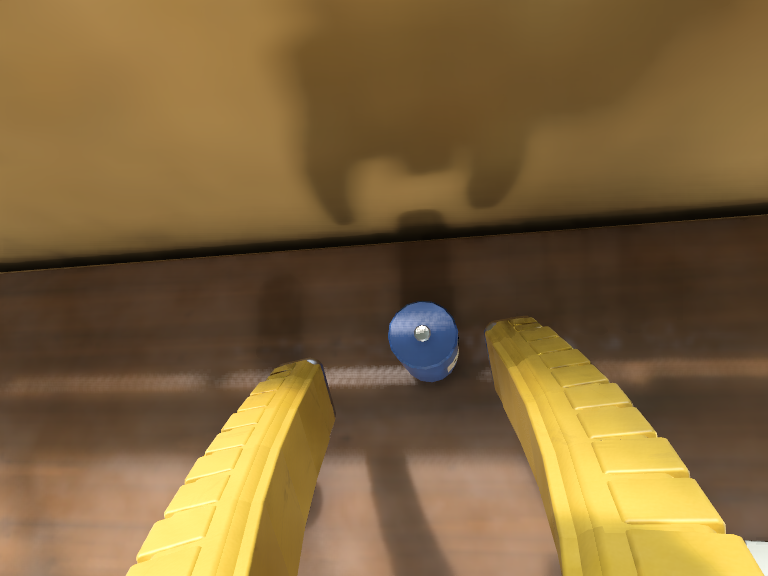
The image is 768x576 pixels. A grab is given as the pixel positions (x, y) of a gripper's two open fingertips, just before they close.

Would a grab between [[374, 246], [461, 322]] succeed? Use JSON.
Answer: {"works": false, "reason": "finger_hits_object"}

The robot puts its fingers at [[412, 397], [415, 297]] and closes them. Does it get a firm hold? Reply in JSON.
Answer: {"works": true}

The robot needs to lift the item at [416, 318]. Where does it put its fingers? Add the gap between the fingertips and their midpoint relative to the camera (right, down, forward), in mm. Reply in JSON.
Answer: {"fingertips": [[377, 362], [476, 329]], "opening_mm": 55, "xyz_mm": [23, 31, 219]}

